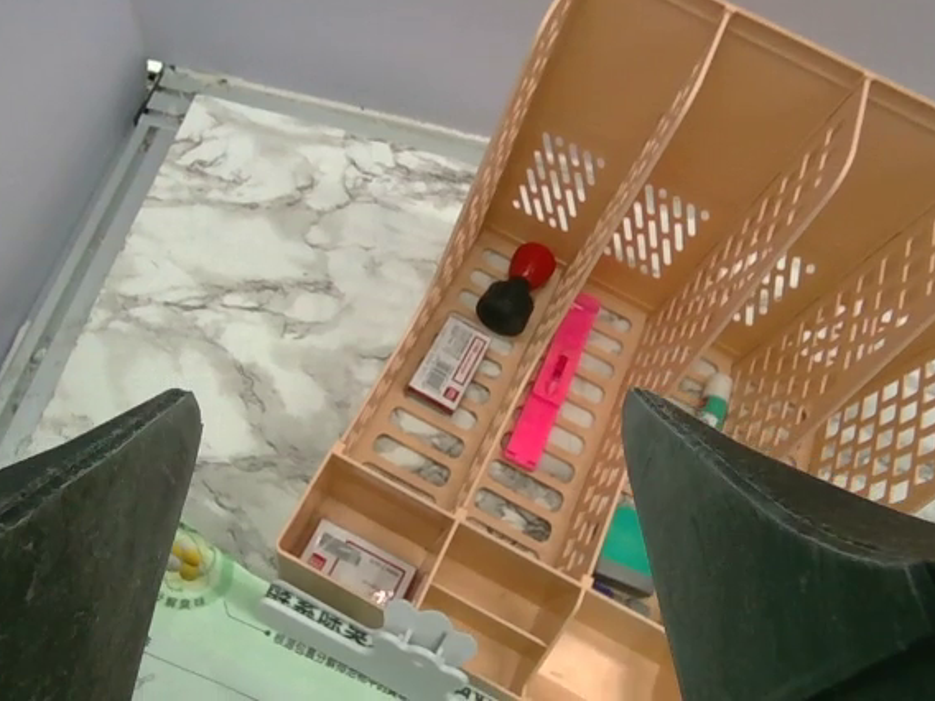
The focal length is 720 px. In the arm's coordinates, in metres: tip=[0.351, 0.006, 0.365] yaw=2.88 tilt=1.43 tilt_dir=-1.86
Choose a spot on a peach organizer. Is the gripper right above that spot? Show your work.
Peach organizer: at (822, 244)
Spot straight below the gripper: (321, 638)
Error right in the picture ≈ 0.296 m
Error up in the picture ≈ 0.217 m
Picture right, in the arm's axes = (cos(yaw), sin(yaw)) = (cos(2.88), sin(2.88)) = (-0.966, 0.259)
Picture up, in the arm's axes = (-sin(yaw), cos(yaw)) = (-0.259, -0.966)
Move = error right * picture right + error up * picture up = 0.296 * (-0.966, 0.259) + 0.217 * (-0.259, -0.966) = (-0.342, -0.133) m
New position = tip + move = (0.351, 0.006) + (-0.342, -0.133) = (0.009, -0.127) m
Length of the move = sqrt((-0.342)^2 + (-0.133)^2) = 0.367 m
Lined up (within 0.02 m)? 0.367 >= 0.02, so no
